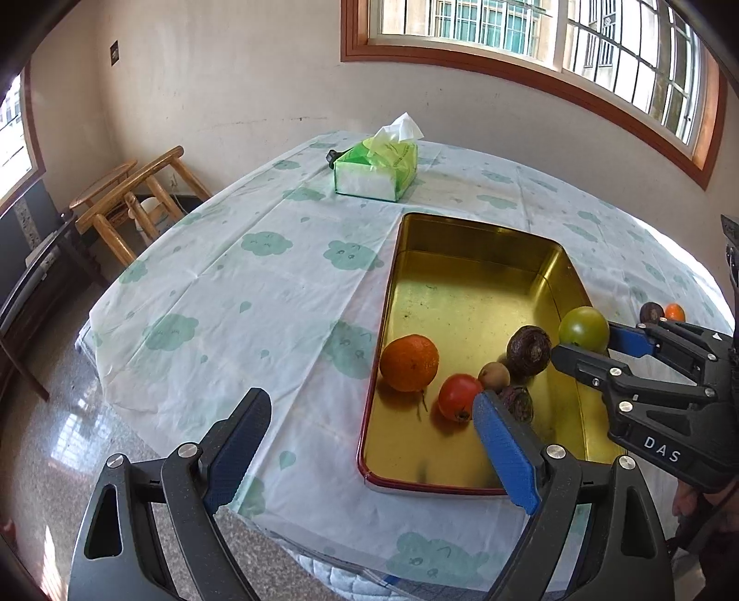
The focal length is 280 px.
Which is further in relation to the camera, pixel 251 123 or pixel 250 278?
pixel 251 123

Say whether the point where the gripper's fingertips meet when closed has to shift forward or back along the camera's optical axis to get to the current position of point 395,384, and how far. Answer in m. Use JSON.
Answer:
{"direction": "forward", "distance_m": 0.045}

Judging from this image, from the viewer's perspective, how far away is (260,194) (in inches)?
15.31

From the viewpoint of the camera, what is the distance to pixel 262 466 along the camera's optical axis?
15.6 cm

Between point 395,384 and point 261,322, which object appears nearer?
point 395,384

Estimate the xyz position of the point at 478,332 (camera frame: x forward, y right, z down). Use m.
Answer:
(0.229, 0.091, 0.017)

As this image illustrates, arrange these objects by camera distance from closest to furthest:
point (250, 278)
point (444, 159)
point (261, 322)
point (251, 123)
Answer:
point (261, 322) → point (250, 278) → point (444, 159) → point (251, 123)

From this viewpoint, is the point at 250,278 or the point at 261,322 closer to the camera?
the point at 261,322

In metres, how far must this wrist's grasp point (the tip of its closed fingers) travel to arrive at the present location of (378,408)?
0.062

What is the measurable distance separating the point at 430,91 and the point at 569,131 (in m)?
0.491

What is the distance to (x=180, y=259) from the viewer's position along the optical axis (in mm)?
289

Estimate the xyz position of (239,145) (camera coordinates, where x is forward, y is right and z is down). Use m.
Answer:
(1.104, -0.641, -0.814)

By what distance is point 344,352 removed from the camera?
8.49 inches

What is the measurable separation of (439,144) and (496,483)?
0.669 m

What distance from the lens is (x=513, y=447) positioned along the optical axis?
0.240 feet

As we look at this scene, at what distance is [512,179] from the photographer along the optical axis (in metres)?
0.466

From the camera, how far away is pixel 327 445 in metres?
0.169

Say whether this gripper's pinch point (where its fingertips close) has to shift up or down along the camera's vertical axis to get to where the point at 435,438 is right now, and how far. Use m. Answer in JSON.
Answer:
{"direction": "down", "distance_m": 0.049}

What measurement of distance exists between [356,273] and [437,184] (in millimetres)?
253

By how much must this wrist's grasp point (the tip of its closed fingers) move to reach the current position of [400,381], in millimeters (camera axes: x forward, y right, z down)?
(42, 19, 8)

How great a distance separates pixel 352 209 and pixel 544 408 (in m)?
0.312

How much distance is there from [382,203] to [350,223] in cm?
6.6

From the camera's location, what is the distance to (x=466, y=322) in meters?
0.236

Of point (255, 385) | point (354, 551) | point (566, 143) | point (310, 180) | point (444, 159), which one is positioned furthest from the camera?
point (566, 143)

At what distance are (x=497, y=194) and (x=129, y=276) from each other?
56.3 cm

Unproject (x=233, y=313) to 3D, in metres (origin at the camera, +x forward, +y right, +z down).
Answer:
(0.237, -0.125, 0.001)

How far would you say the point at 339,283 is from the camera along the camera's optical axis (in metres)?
0.264
